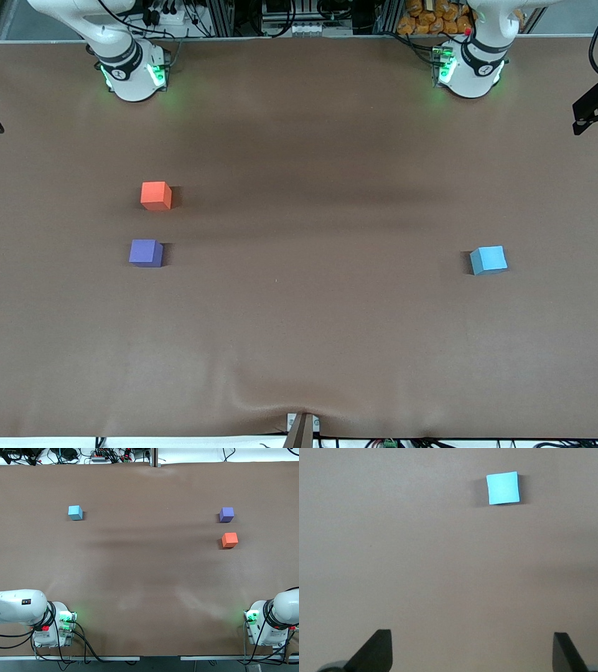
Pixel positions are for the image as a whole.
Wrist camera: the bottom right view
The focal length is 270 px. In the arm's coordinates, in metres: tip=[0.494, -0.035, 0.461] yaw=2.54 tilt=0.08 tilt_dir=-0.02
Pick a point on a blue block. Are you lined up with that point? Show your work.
Blue block: at (502, 488)
Where the gripper would land: (498, 545)
Gap right in the picture ≈ 0.012 m
Gap up in the picture ≈ 0.121 m
Picture right, in the arm's axes = (cos(yaw), sin(yaw)) = (cos(2.54), sin(2.54)) = (-0.824, 0.566)
Picture up, in the arm's axes = (-sin(yaw), cos(yaw)) = (-0.566, -0.824)
Move = gap right × picture right + gap up × picture up = 0.012 × (-0.824, 0.566) + 0.121 × (-0.566, -0.824) = (-0.078, -0.093) m
Target = tip + move = (0.494, -0.035) + (-0.078, -0.093) = (0.416, -0.128) m
Length of the move = √((-0.078)² + (-0.093)²) = 0.121 m
Lined up (within 0.02 m)? 0.121 ≥ 0.02, so no
